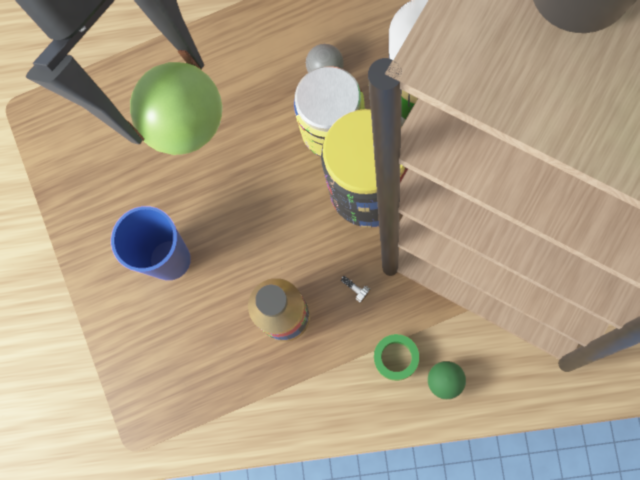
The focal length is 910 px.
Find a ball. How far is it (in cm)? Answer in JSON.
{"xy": [324, 57], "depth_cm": 100.8}
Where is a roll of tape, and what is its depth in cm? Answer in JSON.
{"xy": [397, 340], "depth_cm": 95.8}
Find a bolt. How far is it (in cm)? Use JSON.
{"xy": [356, 289], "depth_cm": 97.9}
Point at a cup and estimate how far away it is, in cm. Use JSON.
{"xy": [150, 244], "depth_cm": 100.0}
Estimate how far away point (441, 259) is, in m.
0.848
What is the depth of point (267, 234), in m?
1.014
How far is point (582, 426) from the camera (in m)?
1.806
